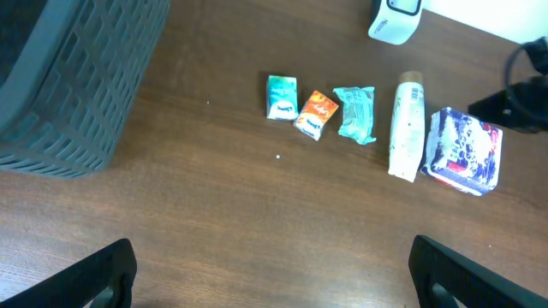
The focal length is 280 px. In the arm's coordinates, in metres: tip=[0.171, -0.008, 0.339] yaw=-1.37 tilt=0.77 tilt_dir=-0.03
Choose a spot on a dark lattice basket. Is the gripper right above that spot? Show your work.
Dark lattice basket: pixel (79, 43)
Where the gripper would land: (223, 239)
Gap right in the picture ≈ -0.139 m
Gap up in the picture ≈ 0.157 m
Picture right, in the arm's axes = (cos(yaw), sin(yaw)) = (cos(-1.37), sin(-1.37)) = (0.199, -0.980)
Picture up, in the arm's axes = (-sin(yaw), cos(yaw)) = (0.980, 0.199)
Move = gap right · picture right + gap up · picture up = -0.139 · (0.199, -0.980) + 0.157 · (0.980, 0.199) = (0.126, 0.167) m
Goal = tip + move = (0.171, -0.008) + (0.126, 0.167) = (0.297, 0.159) m
Length of the move = √(0.126² + 0.167²) = 0.209 m
Lined up (within 0.02 m)? 0.209 ≥ 0.02, so no
